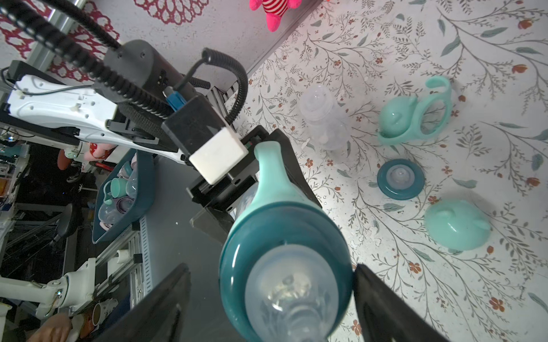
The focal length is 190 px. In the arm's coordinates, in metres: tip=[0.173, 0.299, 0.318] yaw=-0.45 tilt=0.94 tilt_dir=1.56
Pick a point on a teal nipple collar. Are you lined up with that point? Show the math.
Teal nipple collar: at (284, 237)
Going straight down, the gripper lands at: (272, 276)
Gap right in the picture ≈ 0.016 m
Gap up in the picture ≈ 0.017 m
Picture right, in the arm's axes = (cos(yaw), sin(yaw)) = (cos(-0.45), sin(-0.45)) = (0.900, -0.435)
Picture up, in the arm's axes = (-sin(yaw), cos(yaw)) = (0.435, 0.900)
Move = gap right × picture right + gap up × picture up = 0.016 × (0.900, -0.435) + 0.017 × (0.435, 0.900) = (0.022, 0.008) m
Goal = tip + move = (0.173, 0.299) + (0.022, 0.008) = (0.195, 0.307) m
Length of the move = √(0.022² + 0.008²) = 0.023 m
Lined up (within 0.02 m)? 0.023 ≥ 0.02, so no
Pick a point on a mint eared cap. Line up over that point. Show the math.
Mint eared cap: at (457, 225)
Going straight down, the gripper lands at: (272, 276)
Gap right in the picture ≈ 0.133 m
Gap up in the picture ≈ 0.037 m
Picture right, in the arm's axes = (cos(yaw), sin(yaw)) = (cos(-0.45), sin(-0.45)) = (0.900, -0.435)
Picture up, in the arm's axes = (-sin(yaw), cos(yaw)) = (0.435, 0.900)
Move = gap right × picture right + gap up × picture up = 0.133 × (0.900, -0.435) + 0.037 × (0.435, 0.900) = (0.136, -0.025) m
Goal = tip + move = (0.173, 0.299) + (0.136, -0.025) = (0.309, 0.274) m
Length of the move = √(0.136² + (-0.025)²) = 0.138 m
Already lined up (within 0.02 m)? 0.138 ≥ 0.02, so no
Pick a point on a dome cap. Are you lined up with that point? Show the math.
Dome cap: at (396, 118)
Going straight down, the gripper lands at: (272, 276)
Gap right in the picture ≈ 0.096 m
Gap up in the picture ≈ 0.200 m
Picture right, in the arm's axes = (cos(yaw), sin(yaw)) = (cos(-0.45), sin(-0.45)) = (0.900, -0.435)
Picture up, in the arm's axes = (-sin(yaw), cos(yaw)) = (0.435, 0.900)
Move = gap right × picture right + gap up × picture up = 0.096 × (0.900, -0.435) + 0.200 × (0.435, 0.900) = (0.173, 0.138) m
Goal = tip + move = (0.173, 0.299) + (0.173, 0.138) = (0.346, 0.437) m
Length of the move = √(0.173² + 0.138²) = 0.221 m
Lined up (within 0.02 m)? 0.221 ≥ 0.02, so no
